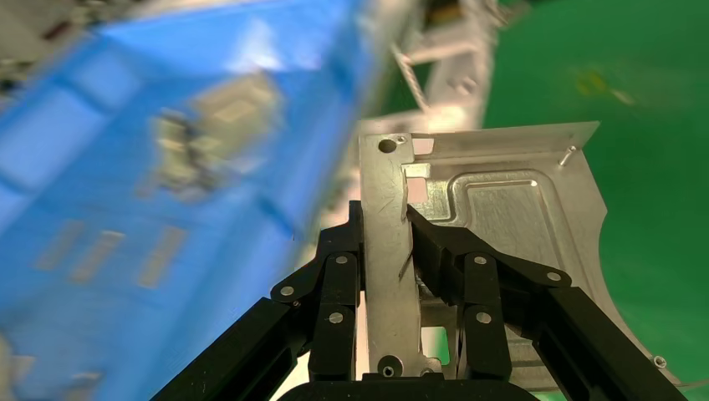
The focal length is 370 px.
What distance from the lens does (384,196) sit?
157 mm

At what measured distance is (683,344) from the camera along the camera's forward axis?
306 millimetres

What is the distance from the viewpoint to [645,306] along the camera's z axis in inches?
13.14

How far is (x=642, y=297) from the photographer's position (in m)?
0.339
